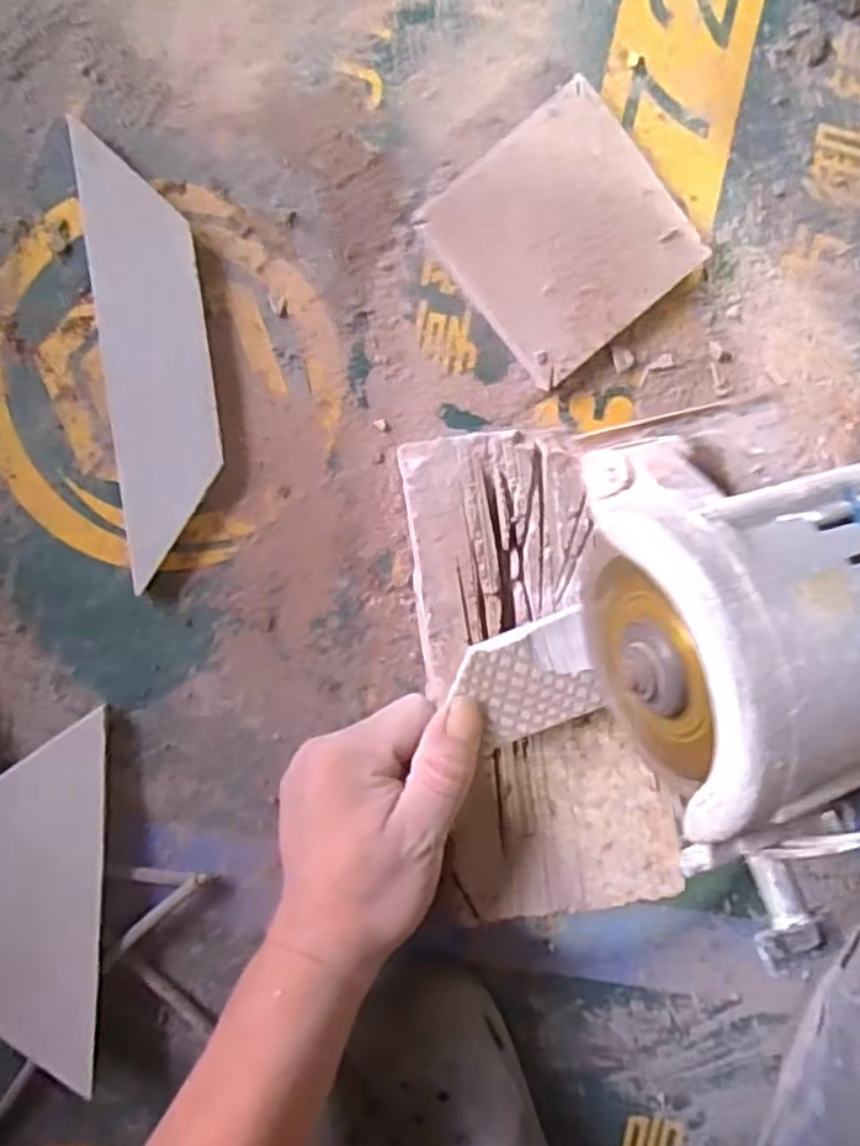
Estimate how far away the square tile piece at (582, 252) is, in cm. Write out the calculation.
Edge pixels: (473, 306), (650, 163)
True span ≈ 10.3 cm
Apparent span = sqrt((650 - 473)^2 + (306 - 163)^2) = 228 px
Focal length ≈ 800 px
Depth = focal length * true span / apparent span = 800 * 10.3 / 228 = 36.1 cm
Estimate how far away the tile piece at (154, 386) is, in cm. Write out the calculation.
Edge pixels: (73, 117), (139, 595)
True span ≈ 21.4 cm
Apparent span = sqrt((139 - 73)^2 + (595 - 117)^2) = 483 px
Depth = focal length * true span / apparent span = 800 * 21.4 / 483 = 35.4 cm
